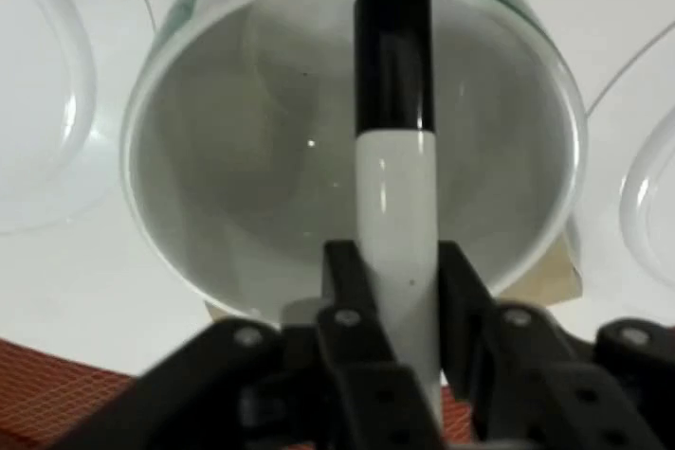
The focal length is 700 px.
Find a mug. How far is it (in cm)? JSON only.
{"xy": [243, 184], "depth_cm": 22.5}
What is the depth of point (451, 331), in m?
0.145
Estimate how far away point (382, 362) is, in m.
0.108
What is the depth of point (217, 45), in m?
0.223
